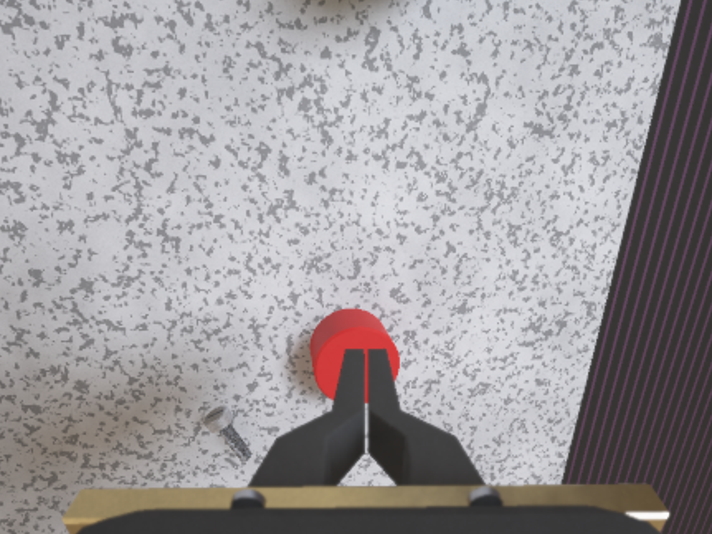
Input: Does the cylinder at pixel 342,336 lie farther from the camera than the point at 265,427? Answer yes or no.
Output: No
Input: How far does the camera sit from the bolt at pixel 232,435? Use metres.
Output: Around 0.242 m
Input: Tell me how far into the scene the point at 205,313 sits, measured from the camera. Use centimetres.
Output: Around 23.3 cm
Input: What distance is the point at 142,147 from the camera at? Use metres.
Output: Around 0.210 m
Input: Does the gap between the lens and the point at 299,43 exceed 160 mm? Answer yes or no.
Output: Yes
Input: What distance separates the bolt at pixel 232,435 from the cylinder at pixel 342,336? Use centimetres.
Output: Around 9.3 cm
